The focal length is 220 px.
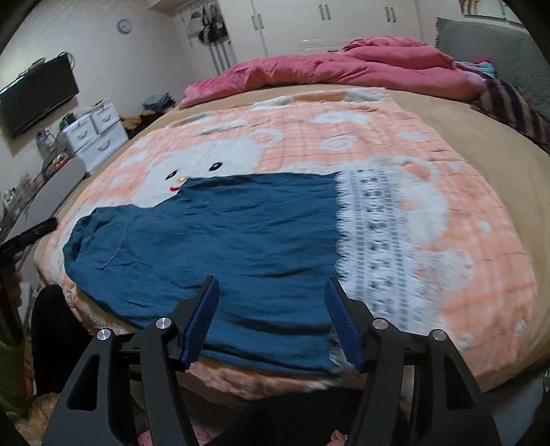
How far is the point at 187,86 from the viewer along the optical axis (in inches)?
106.27

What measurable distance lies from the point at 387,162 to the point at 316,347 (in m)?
0.276

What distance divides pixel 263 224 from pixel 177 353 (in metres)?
0.180

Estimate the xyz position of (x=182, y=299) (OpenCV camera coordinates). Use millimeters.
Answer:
(-93, 76, 192)

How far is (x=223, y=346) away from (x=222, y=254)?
0.311 feet

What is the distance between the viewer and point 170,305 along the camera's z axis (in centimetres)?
19.0

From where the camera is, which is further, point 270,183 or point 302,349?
point 270,183

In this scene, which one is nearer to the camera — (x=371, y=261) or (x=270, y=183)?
(x=371, y=261)

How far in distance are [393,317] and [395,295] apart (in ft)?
0.060

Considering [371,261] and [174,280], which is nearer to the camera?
[371,261]

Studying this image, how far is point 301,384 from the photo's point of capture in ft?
0.435

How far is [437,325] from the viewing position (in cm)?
12.6

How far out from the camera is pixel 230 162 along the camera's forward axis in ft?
1.296

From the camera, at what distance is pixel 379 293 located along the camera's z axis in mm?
147

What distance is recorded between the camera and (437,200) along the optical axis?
0.700ft

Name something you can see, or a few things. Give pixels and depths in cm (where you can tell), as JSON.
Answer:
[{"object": "tan bedsheet", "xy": [485, 137]}, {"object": "black wall-mounted television", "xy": [38, 95]}, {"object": "rumpled pink quilt", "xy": [344, 70], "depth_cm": 74.7}, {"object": "dark striped cloth", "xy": [513, 105]}, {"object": "teal-blue woven pants", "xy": [217, 242], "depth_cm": 23.2}]

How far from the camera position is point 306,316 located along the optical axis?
153mm

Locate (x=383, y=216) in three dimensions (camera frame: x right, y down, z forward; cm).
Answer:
(10.3, -0.7, 18.8)
